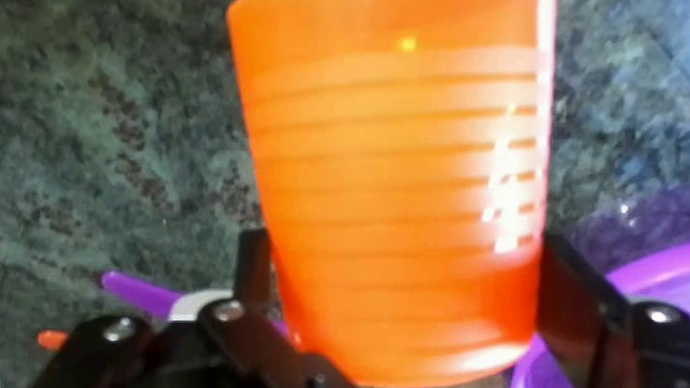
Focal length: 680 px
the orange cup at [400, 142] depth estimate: 0.131 meters.
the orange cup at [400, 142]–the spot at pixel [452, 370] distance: 0.051 meters.
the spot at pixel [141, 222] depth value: 0.274 meters.
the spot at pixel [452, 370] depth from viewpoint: 0.147 meters.
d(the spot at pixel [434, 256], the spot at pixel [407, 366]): 0.025 meters.
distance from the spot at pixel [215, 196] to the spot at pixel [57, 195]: 0.063 meters.
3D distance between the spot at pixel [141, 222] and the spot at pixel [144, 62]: 0.075 meters.
